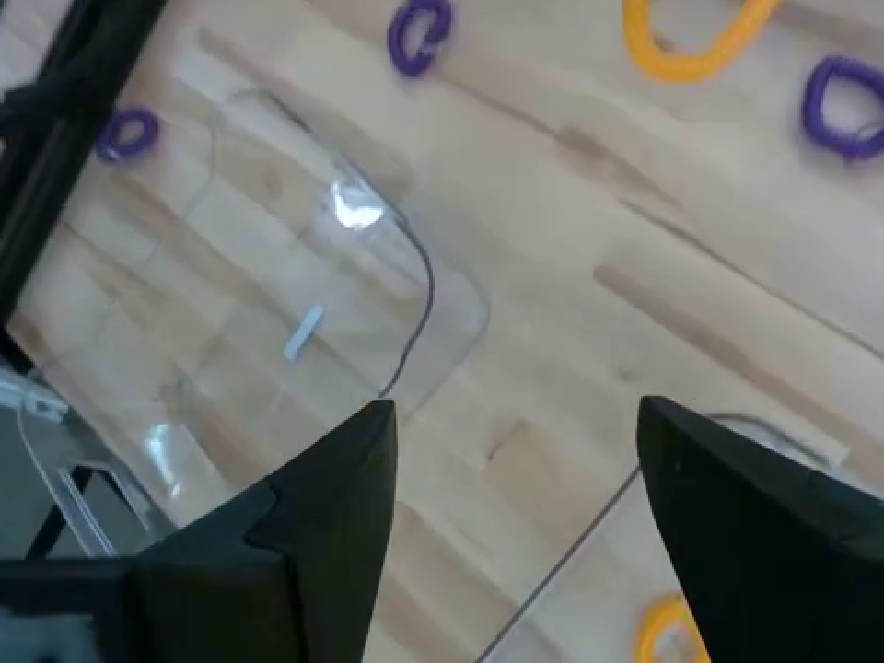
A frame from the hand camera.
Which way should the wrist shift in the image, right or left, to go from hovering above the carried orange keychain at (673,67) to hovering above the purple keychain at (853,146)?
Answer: Right
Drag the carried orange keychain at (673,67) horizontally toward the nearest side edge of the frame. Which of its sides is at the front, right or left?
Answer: Right
